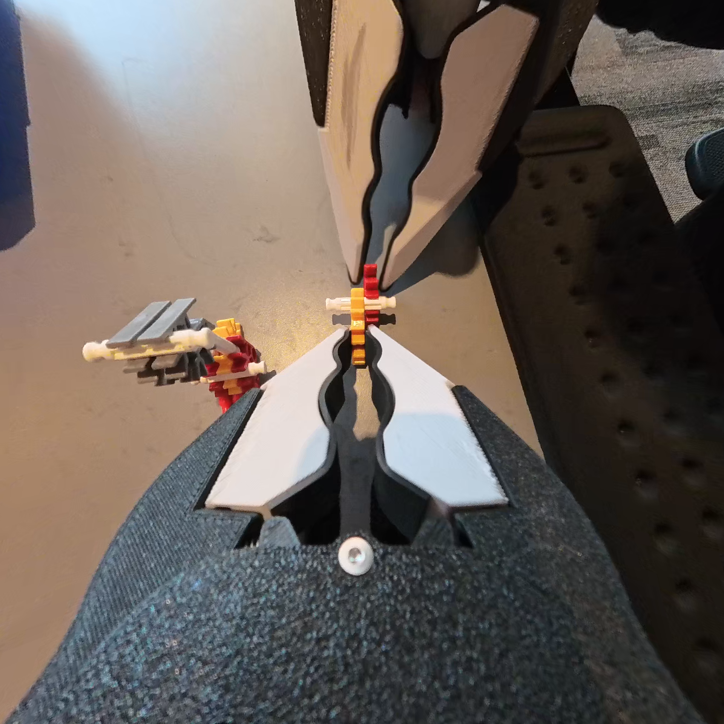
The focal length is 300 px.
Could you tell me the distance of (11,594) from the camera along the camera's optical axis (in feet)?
0.436

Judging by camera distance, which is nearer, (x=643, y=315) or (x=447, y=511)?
(x=447, y=511)

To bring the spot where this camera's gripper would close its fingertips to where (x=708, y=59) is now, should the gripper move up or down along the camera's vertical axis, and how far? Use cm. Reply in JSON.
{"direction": "up", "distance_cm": 111.7}

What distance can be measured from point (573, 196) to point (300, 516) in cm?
19.4

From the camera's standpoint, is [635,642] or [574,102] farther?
[574,102]

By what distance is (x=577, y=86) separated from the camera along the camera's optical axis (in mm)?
1096

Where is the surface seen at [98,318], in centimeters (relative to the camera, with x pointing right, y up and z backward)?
(-13.5, 2.3, -15.6)

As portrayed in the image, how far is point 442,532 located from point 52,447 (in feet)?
0.603

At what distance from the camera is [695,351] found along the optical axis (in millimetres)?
144

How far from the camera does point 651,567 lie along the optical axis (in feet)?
0.412

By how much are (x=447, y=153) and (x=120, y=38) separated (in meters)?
0.227

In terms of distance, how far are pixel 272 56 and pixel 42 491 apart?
0.270 m

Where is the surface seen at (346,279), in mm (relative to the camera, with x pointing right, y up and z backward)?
(-8, 45, -165)

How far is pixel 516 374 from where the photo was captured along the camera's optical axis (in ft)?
0.524

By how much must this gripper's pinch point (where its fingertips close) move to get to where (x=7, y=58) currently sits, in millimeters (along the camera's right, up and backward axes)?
(-210, 164, -28)

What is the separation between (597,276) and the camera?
14.9cm

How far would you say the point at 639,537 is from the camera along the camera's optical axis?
127 millimetres

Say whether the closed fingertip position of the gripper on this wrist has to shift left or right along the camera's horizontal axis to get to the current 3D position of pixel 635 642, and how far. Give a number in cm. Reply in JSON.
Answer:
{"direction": "right", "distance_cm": 4.0}

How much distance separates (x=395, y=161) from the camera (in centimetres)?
17.8

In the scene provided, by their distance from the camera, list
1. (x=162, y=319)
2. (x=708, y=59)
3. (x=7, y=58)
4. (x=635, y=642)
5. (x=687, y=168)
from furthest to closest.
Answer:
(x=708, y=59), (x=687, y=168), (x=7, y=58), (x=162, y=319), (x=635, y=642)

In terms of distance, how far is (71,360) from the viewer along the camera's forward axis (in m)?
0.152

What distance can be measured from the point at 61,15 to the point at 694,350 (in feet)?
1.321

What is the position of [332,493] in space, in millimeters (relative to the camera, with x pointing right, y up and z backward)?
(-7, -33, -76)

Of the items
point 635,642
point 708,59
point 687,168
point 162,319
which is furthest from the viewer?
point 708,59

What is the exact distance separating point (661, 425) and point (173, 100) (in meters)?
0.310

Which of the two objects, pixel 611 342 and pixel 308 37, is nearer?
pixel 308 37

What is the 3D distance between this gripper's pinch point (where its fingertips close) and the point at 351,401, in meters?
0.036
